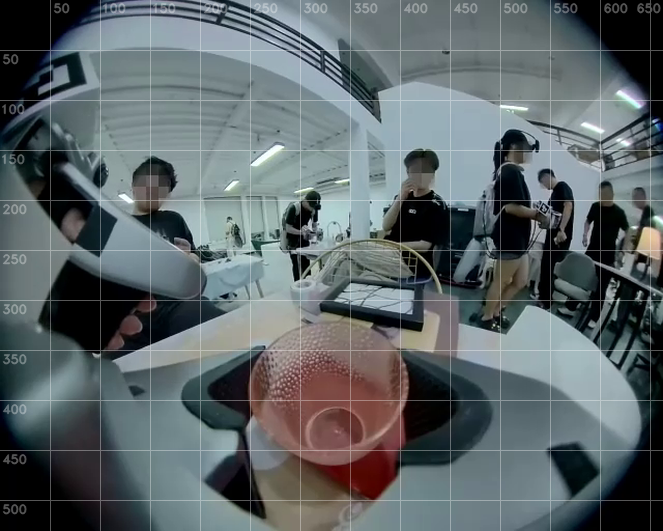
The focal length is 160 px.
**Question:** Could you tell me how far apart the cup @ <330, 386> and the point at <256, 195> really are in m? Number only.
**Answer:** 5.72

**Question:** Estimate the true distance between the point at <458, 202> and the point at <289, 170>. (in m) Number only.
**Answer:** 3.96

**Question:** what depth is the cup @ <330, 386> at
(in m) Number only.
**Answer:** 0.10

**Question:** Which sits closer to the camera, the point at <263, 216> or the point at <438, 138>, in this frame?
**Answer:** point at <438, 138>

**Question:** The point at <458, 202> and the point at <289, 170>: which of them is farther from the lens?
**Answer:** point at <289, 170>

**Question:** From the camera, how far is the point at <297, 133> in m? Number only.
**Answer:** 2.23

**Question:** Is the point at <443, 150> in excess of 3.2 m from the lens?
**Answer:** No.

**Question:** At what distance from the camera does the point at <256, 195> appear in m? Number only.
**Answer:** 4.59

